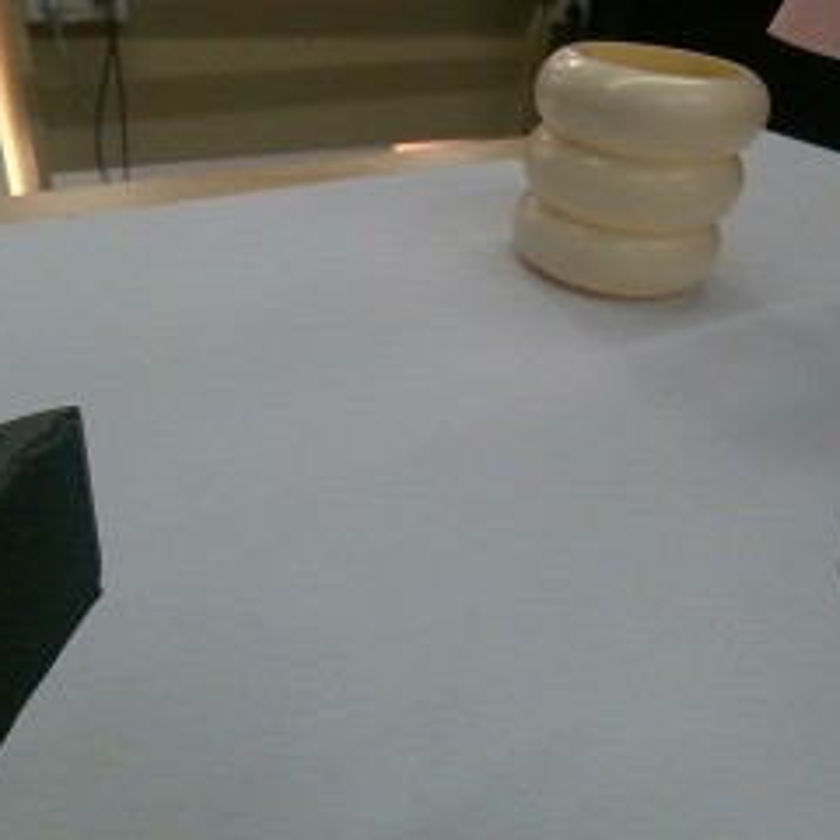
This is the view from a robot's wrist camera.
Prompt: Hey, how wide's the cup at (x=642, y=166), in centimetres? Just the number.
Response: 9.7

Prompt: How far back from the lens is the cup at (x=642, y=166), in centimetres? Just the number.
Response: 32.7

